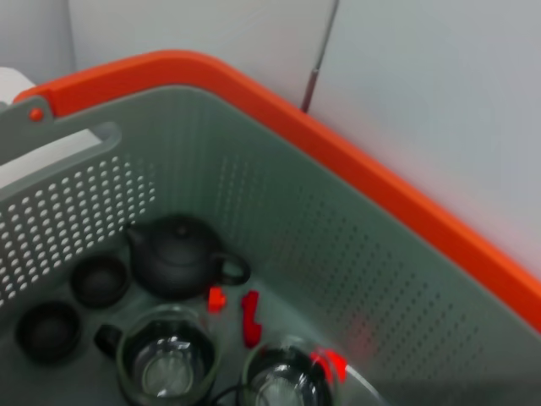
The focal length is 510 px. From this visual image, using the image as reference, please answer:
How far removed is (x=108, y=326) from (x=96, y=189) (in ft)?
0.379

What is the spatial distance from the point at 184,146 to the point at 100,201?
3.18 inches

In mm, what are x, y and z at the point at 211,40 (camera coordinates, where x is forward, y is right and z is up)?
(455, -57, 147)

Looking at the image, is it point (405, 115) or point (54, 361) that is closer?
point (405, 115)

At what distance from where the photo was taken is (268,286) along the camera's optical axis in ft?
1.647

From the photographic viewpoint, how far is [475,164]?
0.329 m

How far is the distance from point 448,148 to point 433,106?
2.9 cm

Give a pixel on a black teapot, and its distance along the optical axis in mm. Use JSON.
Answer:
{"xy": [174, 255], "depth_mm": 440}

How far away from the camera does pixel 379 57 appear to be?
339 millimetres

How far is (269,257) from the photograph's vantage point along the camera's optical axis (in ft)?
1.547

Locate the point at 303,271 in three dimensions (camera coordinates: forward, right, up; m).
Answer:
(0.449, 0.025, -0.058)

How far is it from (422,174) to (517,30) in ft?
0.367

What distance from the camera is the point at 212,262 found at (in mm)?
459

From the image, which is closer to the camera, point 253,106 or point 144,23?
point 253,106

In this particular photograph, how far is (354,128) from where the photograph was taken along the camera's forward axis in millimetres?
380

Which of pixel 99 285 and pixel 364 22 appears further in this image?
pixel 99 285

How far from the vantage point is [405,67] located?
1.082ft

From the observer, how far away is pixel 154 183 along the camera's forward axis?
0.438 meters
